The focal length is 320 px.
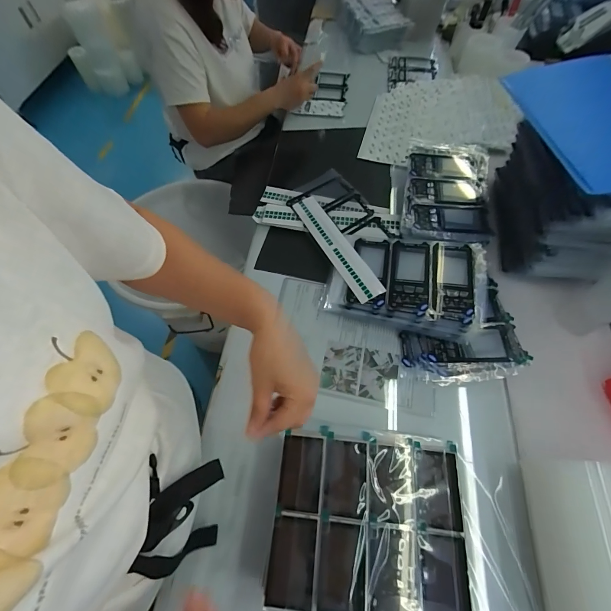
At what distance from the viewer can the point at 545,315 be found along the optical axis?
2.041 feet

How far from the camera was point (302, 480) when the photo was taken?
403mm

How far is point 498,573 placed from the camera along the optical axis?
441 mm

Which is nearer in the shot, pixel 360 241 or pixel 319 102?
pixel 360 241

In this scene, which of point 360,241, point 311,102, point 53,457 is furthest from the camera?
point 311,102

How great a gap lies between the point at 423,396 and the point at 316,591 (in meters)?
0.308

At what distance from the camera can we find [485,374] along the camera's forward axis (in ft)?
1.774

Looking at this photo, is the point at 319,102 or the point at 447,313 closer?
the point at 447,313

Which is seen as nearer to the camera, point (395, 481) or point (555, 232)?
point (395, 481)

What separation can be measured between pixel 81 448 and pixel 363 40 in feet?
4.316

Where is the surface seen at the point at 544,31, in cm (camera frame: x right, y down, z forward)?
(73.1, -83.8, 98.0)

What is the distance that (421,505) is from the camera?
1.271 ft

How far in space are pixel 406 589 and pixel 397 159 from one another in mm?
833

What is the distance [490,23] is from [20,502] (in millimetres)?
1504

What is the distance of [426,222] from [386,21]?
83.2 centimetres

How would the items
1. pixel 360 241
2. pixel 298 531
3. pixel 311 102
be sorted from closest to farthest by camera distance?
pixel 298 531
pixel 360 241
pixel 311 102

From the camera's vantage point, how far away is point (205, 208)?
47.60 inches

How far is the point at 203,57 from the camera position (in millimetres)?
864

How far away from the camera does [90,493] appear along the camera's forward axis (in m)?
0.201

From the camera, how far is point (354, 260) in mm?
622

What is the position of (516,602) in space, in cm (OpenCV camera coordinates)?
(27.8, 39.2, 42.3)

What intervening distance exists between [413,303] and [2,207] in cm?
53.4

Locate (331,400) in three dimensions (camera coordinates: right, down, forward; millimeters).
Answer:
(44, 161, 543)
